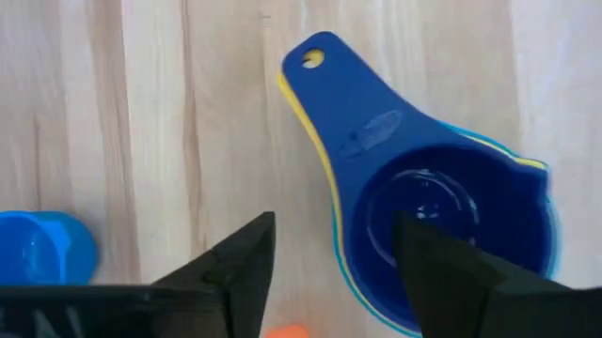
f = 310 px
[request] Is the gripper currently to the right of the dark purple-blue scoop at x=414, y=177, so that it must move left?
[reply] Nope
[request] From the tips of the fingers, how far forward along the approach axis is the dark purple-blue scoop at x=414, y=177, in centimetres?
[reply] 3.9 centimetres
